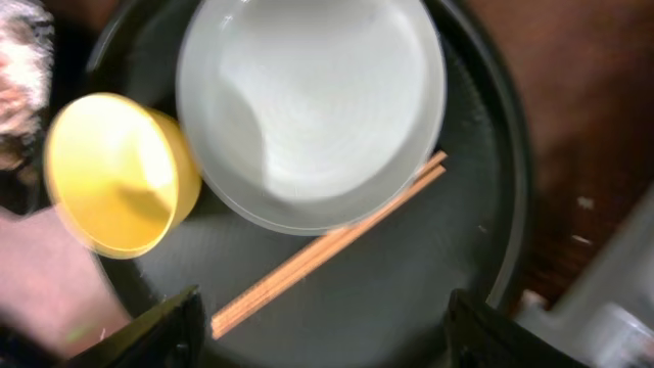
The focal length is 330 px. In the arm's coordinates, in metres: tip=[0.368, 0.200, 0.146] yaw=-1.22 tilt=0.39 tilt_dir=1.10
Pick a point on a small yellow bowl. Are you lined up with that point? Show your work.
Small yellow bowl: pixel (124, 180)
Going straight down, the gripper lands at: (379, 206)
Error right in the image ≈ -0.233 m
Error up in the image ≈ 0.007 m
Image right, in the arm's axes = (cos(yaw), sin(yaw)) = (cos(-1.22), sin(-1.22)) = (0.344, -0.939)
Image up, in the arm's axes = (-sin(yaw), cos(yaw)) = (0.939, 0.344)
Move = error right * image right + error up * image up = -0.233 * (0.344, -0.939) + 0.007 * (0.939, 0.344) = (-0.074, 0.221) m
Target = tip + move = (0.368, 0.200) + (-0.074, 0.221) = (0.294, 0.421) m
Length of the move = sqrt((-0.074)^2 + 0.221^2) = 0.233 m
Lined up (within 0.02 m)? 0.233 >= 0.02, so no
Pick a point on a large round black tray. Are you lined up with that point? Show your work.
Large round black tray: pixel (355, 318)
Going straight down, the gripper lands at: (379, 206)
Error right in the image ≈ -0.019 m
Error up in the image ≈ -0.098 m
Image right, in the arm's axes = (cos(yaw), sin(yaw)) = (cos(-1.22), sin(-1.22)) = (0.344, -0.939)
Image up, in the arm's axes = (-sin(yaw), cos(yaw)) = (0.939, 0.344)
Move = error right * image right + error up * image up = -0.019 * (0.344, -0.939) + (-0.098) * (0.939, 0.344) = (-0.099, -0.016) m
Target = tip + move = (0.368, 0.200) + (-0.099, -0.016) = (0.269, 0.184) m
Length of the move = sqrt((-0.099)^2 + (-0.016)^2) = 0.100 m
Lined up (within 0.02 m)? 0.100 >= 0.02, so no
